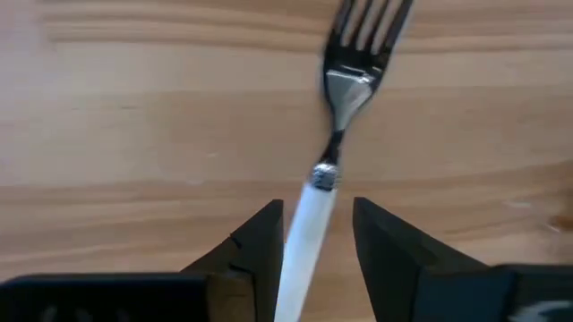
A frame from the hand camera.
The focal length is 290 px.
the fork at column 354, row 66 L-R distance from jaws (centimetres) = right by 1.1
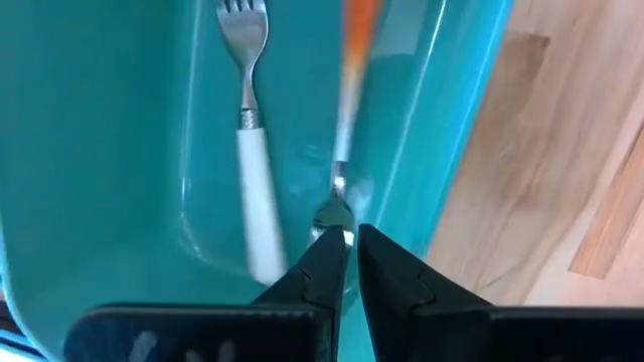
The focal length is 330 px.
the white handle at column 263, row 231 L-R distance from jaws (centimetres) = left by 4.1
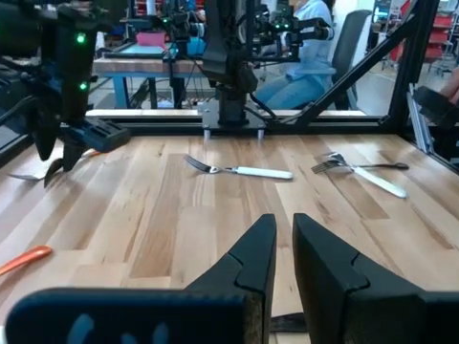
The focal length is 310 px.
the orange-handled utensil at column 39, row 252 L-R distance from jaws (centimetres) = left by 22.9
